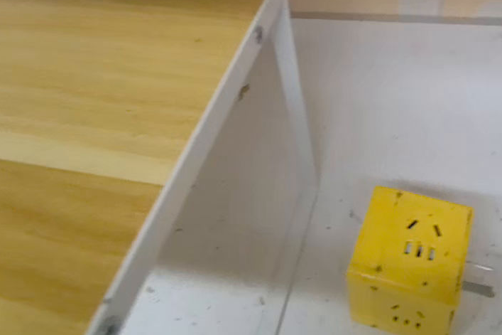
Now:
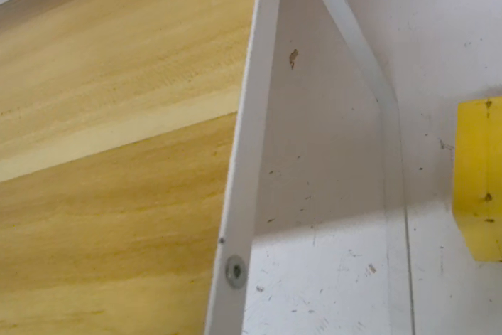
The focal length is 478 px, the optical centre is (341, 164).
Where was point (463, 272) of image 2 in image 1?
[338, 327]
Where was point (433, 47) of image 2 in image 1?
[366, 129]
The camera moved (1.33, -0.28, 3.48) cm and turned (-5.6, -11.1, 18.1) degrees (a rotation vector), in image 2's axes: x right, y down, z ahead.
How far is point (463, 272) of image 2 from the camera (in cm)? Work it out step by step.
In image 1: (338, 327)
Lens distortion: small, but non-square pixels can throw off triangulation
Depth ≈ 25.4 cm
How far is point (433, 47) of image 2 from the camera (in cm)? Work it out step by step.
In image 1: (366, 129)
Lens distortion: small, but non-square pixels can throw off triangulation
Depth ≈ 34.0 cm
